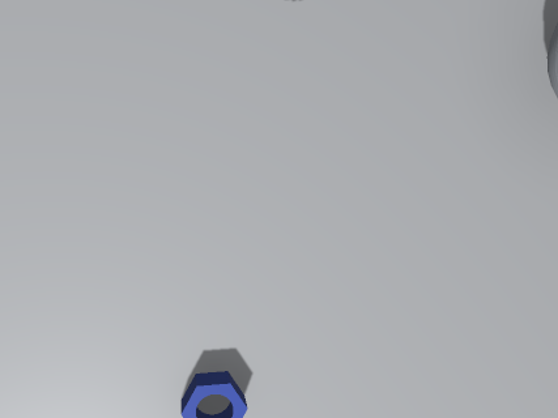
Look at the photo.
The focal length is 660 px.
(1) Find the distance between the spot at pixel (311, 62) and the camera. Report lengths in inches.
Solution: 11.2in
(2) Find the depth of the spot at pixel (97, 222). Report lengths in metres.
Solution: 0.281m
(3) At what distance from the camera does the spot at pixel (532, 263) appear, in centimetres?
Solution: 31.7cm
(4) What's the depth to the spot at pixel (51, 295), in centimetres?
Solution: 28.3cm
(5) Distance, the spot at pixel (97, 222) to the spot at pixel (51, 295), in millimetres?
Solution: 38mm
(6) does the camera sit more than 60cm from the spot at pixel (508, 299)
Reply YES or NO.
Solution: NO
